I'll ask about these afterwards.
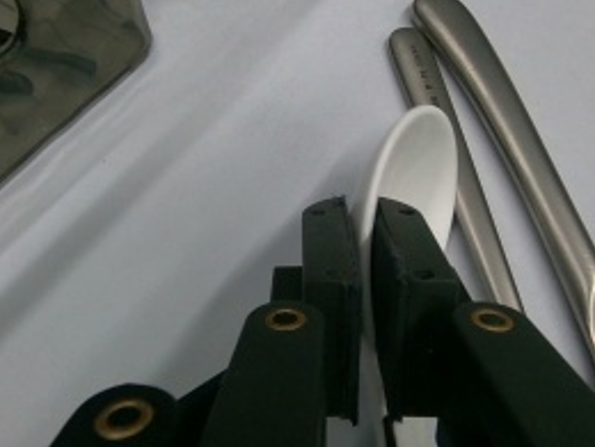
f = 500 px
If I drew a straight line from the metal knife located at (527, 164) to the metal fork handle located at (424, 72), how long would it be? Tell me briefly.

Straight line: 4.1 cm.

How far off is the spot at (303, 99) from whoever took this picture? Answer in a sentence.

It's roughly 14.8 cm from the lens.

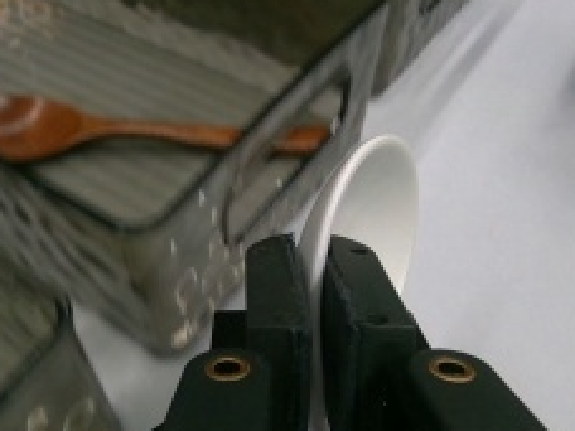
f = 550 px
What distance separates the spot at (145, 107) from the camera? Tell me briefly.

Looks like 28.1 cm.

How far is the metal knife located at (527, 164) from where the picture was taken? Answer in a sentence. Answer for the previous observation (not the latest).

I'd say 13.4 cm.

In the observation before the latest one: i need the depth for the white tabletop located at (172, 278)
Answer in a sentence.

I'd say 12.5 cm.

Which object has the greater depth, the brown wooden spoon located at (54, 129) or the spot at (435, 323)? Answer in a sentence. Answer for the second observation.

That would be the brown wooden spoon located at (54, 129).

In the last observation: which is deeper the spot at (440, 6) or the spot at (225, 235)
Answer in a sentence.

The spot at (440, 6) lies farther out.

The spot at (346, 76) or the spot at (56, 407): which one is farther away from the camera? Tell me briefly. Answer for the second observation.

The spot at (346, 76), by depth.

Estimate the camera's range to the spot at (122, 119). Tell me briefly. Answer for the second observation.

27.3 cm or so.

